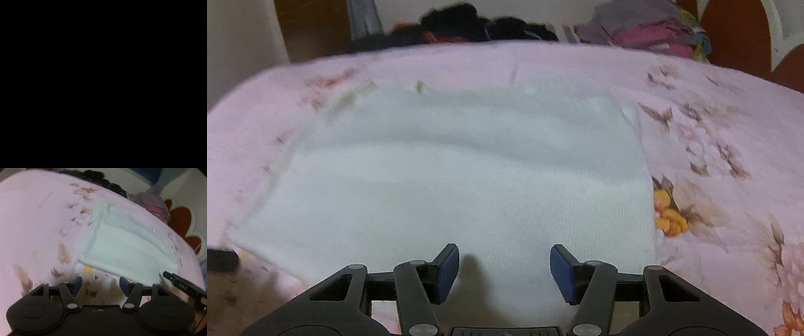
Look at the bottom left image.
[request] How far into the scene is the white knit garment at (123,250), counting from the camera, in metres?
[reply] 0.24
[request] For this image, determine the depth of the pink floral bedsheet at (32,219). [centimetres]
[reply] 17
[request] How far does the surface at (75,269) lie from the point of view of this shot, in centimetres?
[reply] 16
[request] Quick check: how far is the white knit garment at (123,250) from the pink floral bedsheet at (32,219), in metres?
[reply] 0.24
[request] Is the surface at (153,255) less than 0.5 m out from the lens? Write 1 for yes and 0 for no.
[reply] 1
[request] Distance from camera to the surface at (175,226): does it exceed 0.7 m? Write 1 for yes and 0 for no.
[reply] 1
